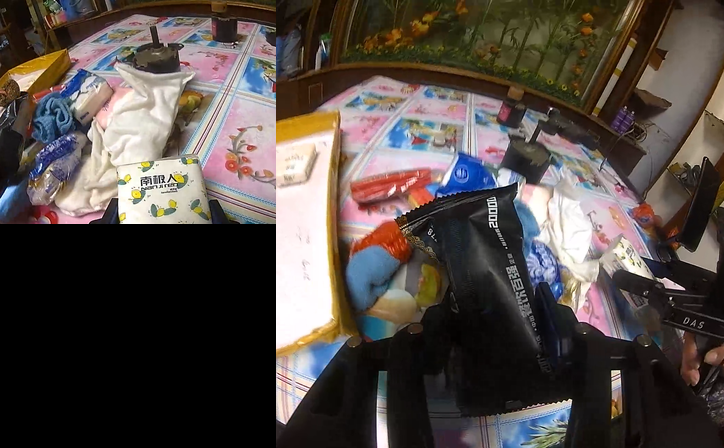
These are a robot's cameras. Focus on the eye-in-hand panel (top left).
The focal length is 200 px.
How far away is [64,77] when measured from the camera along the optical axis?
41.2 cm

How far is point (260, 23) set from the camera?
0.498m

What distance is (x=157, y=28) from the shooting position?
0.558 metres

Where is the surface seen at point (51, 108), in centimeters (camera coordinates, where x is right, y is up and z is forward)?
(-8.8, 0.7, 18.4)

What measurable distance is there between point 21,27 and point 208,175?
4481 millimetres

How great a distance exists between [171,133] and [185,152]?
30mm

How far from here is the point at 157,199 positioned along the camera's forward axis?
0.317 ft

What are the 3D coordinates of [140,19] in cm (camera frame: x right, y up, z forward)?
(-0.2, 35.3, 68.4)

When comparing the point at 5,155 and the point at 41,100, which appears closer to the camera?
the point at 5,155

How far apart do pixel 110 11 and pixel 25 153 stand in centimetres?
161.3

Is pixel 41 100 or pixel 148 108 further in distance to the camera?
pixel 41 100

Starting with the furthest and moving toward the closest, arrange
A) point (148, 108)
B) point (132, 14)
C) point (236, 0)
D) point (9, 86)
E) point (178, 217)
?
point (132, 14)
point (236, 0)
point (9, 86)
point (148, 108)
point (178, 217)

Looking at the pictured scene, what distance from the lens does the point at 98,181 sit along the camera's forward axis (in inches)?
6.00

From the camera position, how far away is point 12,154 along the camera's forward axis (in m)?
0.151

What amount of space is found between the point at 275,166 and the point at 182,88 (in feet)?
0.374

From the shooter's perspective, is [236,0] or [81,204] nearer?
[81,204]

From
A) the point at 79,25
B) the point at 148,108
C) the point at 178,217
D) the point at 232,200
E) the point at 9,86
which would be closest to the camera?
the point at 178,217

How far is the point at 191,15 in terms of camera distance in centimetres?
64.2

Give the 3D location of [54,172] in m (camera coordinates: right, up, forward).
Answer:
(-0.072, -0.048, 0.149)

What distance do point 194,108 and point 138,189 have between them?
0.144 m

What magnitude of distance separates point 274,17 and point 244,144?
3.866 ft

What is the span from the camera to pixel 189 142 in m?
0.184

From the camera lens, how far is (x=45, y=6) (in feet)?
5.995
